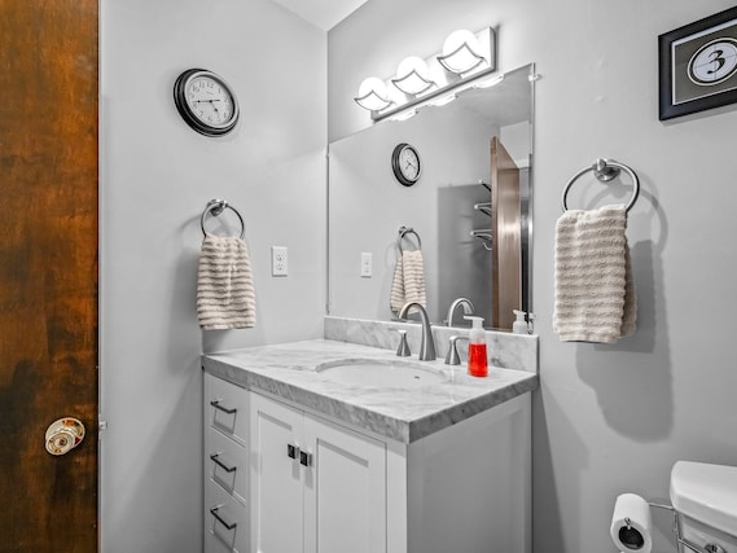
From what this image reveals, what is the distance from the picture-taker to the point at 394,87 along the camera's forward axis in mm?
1690

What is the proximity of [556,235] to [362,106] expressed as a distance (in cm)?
112

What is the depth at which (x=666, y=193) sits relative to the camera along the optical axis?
102 centimetres

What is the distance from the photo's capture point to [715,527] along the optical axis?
0.73 metres

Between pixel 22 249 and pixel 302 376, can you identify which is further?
pixel 302 376

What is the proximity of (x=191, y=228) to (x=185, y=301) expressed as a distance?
279mm

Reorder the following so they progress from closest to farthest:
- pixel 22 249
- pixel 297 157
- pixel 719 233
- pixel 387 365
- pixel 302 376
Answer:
1. pixel 22 249
2. pixel 719 233
3. pixel 302 376
4. pixel 387 365
5. pixel 297 157

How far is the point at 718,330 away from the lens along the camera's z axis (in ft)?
3.11

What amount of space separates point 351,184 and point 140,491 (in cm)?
147

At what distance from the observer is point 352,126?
190 centimetres

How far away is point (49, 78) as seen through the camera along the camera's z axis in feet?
2.67

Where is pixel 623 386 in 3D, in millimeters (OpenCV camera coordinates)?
(680, 293, 1083)

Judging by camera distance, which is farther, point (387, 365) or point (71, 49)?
point (387, 365)

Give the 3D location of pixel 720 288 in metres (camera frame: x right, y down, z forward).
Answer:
(0.82, 0.03, 0.95)

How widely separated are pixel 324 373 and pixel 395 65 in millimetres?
1295

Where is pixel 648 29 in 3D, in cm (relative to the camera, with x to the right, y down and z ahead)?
(72, -64, 105)

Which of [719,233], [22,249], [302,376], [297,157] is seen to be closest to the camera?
[22,249]

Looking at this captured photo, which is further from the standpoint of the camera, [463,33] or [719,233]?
[463,33]

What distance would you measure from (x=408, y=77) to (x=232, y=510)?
1.71 m

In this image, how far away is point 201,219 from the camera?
1.57m

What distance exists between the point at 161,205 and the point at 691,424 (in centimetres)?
174

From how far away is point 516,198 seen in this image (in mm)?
1310

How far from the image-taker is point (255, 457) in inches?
51.2
